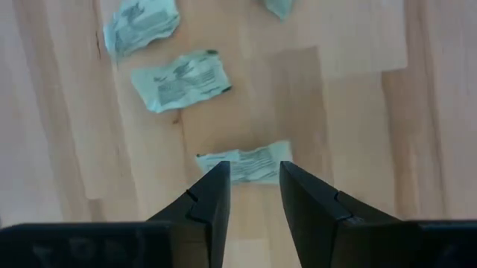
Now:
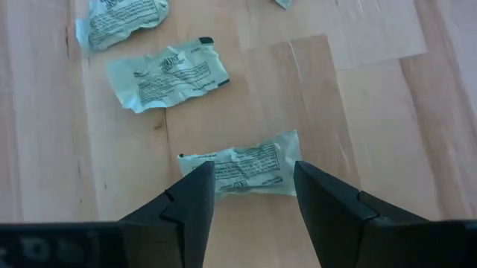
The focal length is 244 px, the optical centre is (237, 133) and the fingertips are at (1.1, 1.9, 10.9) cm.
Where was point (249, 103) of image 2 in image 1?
[247, 107]
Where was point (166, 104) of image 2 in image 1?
[180, 105]
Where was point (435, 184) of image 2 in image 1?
[395, 182]
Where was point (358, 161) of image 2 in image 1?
[333, 160]
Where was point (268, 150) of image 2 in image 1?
[265, 153]
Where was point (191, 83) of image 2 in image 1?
[199, 88]
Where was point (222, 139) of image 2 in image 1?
[225, 137]
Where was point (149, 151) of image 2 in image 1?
[169, 144]
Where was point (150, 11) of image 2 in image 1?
[164, 23]
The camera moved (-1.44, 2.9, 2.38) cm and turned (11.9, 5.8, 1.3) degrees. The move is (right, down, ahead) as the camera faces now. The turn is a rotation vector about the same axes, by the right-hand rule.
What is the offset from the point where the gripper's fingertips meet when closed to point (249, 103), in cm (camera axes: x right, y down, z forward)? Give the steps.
Match in image 1: (247, 107)
Lens distortion: small
Without the rotation = (247, 107) rotated by (-11.9, -5.8, -1.3) degrees = (222, 158)
Shift in y = 158 − 103 = 55 px
Pixels from centre = 158 − 133 = 25 px
Depth = (focal length × move down − pixels from centre × move ahead) / shift = (244 × 2.9 − 25 × 2.38) / 55 = (707.6 − 59.5) / 55 = 648.1 / 55 = 11.8 cm
Right of the camera = (x − centre x) × depth / focal length = (249 − 237) × 11.8 / 244 = 0.6 cm
Down from the camera = (y − centre y) × depth / focal length = (103 − 133) × 11.8 / 244 = -1.5 cm
From the fingertips = (right, down, depth) − fingertips = (0.6, -1.5, 11.8) − (1.1, 1.9, 10.9) = (-0.5, -3.4, 0.9) cm
Would the fingertips close on that exact spot? no
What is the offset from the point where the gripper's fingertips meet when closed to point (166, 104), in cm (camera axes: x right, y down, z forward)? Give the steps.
Match in image 1: (180, 105)
Lens distortion: small
Without the rotation = (180, 105) rotated by (-11.9, -5.8, -1.3) degrees = (153, 157)
Shift in y = 157 − 104 = 53 px
Pixels from centre = 157 − 133 = 24 px
Depth = (focal length × move down − pixels from centre × move ahead) / shift = (244 × 2.9 − 24 × 2.38) / 53 = (707.6 − 57.12) / 53 = 650.48 / 53 = 12.3 cm
Right of the camera = (x − centre x) × depth / focal length = (166 − 237) × 12.3 / 244 = -3.6 cm
Down from the camera = (y − centre y) × depth / focal length = (104 − 133) × 12.3 / 244 = -1.5 cm
From the fingertips = (right, down, depth) − fingertips = (-3.6, -1.5, 12.3) − (1.1, 1.9, 10.9) = (-4.7, -3.4, 1.4) cm
Would the fingertips close on that exact spot? no
